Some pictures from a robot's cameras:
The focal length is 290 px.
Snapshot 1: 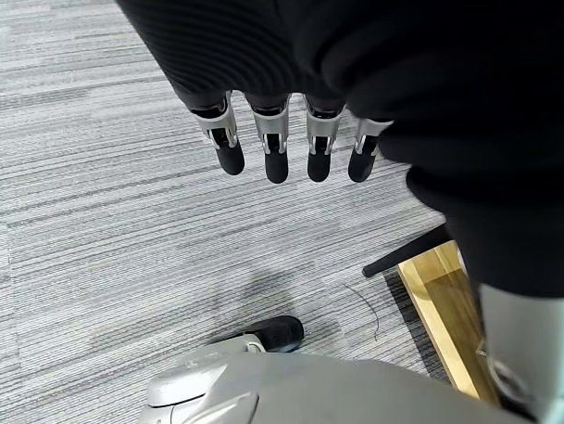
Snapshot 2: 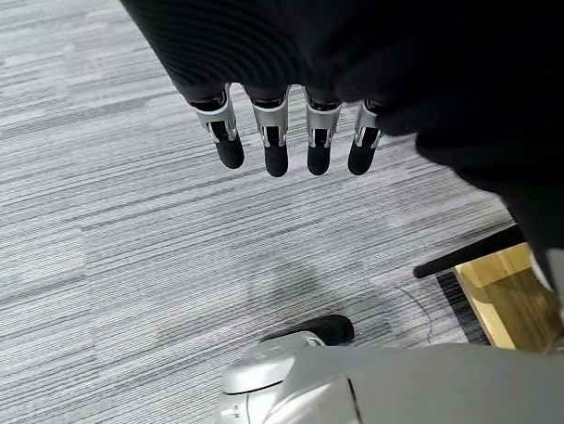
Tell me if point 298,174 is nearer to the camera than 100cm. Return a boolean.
true

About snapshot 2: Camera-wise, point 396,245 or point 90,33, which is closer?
Point 396,245 is nearer the lens.

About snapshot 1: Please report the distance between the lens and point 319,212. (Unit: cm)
Close to 61.7cm.

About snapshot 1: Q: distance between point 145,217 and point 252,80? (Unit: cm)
54.8cm or so.

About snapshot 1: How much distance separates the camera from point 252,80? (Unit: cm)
Its depth is about 8.6cm.

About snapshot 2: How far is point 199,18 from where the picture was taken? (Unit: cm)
Its depth is about 6.8cm.

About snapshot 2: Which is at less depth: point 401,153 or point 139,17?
Point 139,17 is closer to the camera.

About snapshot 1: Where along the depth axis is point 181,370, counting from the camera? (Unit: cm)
28.2cm or so.

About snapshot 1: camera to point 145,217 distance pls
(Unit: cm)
That's 57.0cm.

